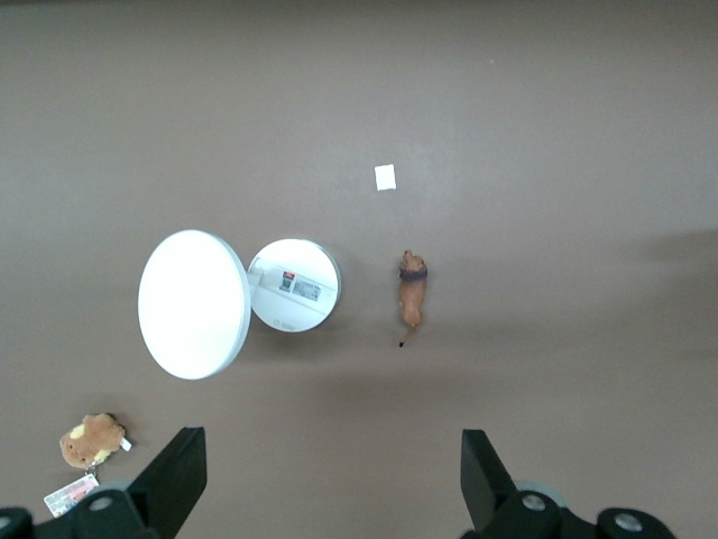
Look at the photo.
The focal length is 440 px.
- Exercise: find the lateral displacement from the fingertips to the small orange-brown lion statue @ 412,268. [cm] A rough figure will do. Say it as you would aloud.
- seven centimetres to the right
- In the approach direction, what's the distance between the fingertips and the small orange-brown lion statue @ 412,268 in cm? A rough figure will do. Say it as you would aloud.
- thirty-three centimetres
